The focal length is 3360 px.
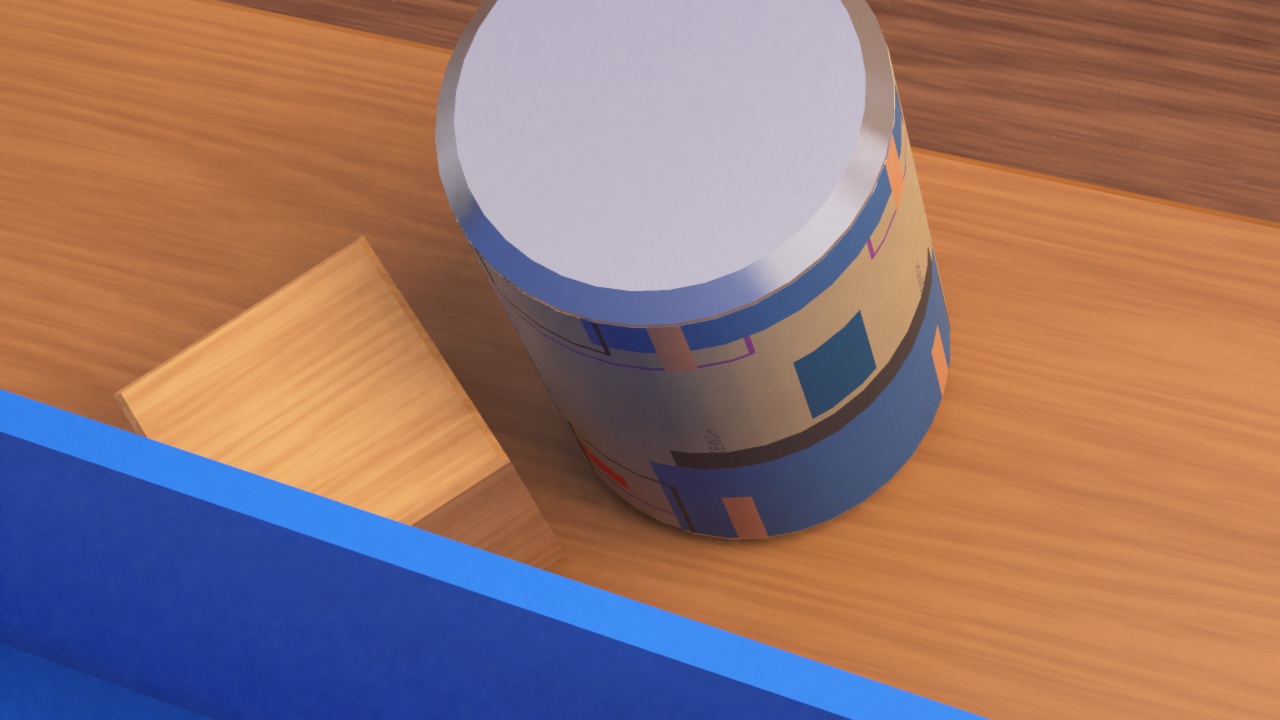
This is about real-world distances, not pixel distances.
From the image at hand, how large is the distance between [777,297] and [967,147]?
1.119 metres

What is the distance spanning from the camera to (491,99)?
53.5 cm

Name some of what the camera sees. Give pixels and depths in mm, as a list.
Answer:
- can [705,245]: 518 mm

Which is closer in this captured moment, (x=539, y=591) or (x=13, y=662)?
(x=539, y=591)

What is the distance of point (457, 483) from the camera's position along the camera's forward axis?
57.4 centimetres

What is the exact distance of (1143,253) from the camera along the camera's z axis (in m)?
0.624

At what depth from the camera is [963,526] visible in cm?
61.0

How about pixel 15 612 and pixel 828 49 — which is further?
pixel 15 612

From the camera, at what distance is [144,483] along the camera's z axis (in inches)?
17.92

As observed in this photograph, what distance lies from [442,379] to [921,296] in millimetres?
84

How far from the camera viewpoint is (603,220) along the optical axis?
52.3cm

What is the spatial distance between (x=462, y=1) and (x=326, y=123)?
105.1 centimetres

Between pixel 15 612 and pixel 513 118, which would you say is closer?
pixel 513 118

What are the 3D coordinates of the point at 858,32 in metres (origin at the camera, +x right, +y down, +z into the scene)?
(0.034, -0.052, 0.528)

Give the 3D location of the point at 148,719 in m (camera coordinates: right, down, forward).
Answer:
(-0.091, 0.066, 0.620)

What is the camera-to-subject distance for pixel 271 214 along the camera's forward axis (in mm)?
659

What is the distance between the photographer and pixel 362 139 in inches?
26.06

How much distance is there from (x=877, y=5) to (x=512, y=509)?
1102mm
